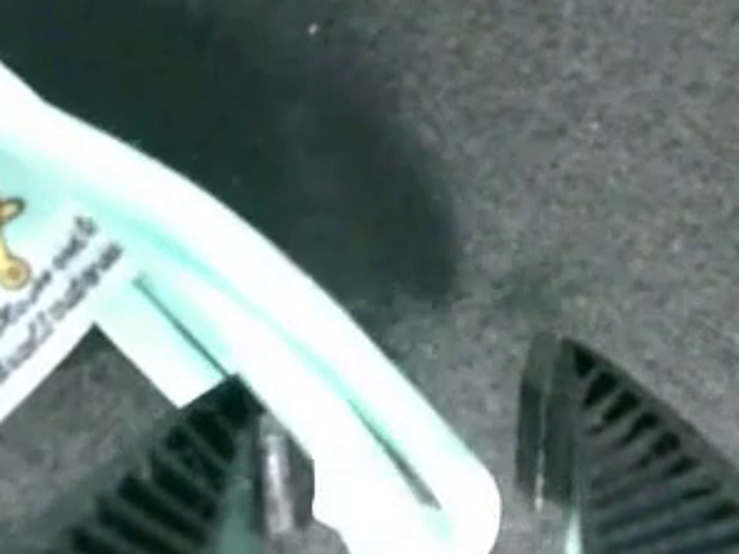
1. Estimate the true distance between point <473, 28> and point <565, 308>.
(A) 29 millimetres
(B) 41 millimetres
(B) 41 millimetres
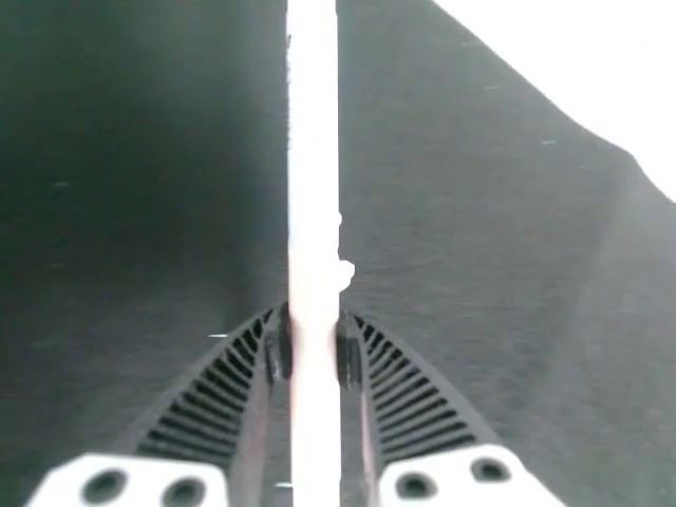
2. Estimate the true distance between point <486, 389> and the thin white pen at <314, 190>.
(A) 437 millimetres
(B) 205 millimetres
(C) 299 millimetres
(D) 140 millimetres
(D) 140 millimetres
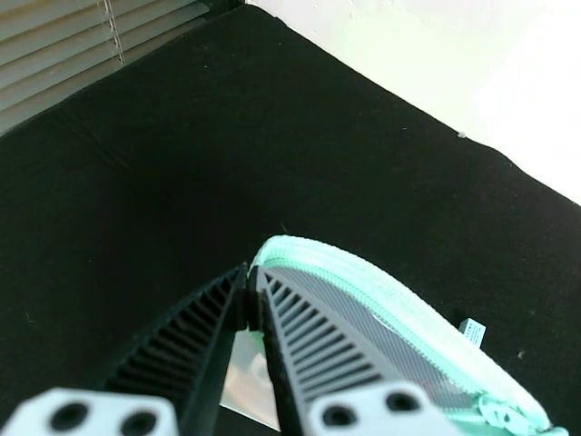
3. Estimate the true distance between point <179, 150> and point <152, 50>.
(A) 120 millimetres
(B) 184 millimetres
(A) 120 millimetres
